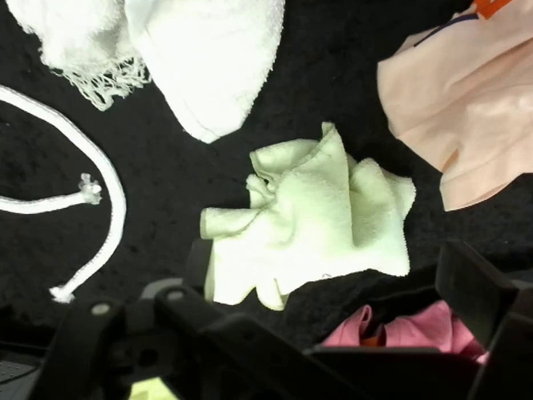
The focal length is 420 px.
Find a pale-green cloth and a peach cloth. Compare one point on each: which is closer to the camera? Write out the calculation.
Pale-green cloth: pixel (315, 217), depth ≈ 32.9 cm
Peach cloth: pixel (504, 114), depth ≈ 27.1 cm
Comparison: 27.1 < 32.9
Closer to the camera: peach cloth
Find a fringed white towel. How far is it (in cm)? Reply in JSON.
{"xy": [224, 63], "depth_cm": 31.8}
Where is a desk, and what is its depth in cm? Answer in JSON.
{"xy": [161, 178], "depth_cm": 41.8}
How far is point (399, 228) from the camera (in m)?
0.34
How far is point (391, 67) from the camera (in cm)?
31.7
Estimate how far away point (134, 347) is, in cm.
10.9
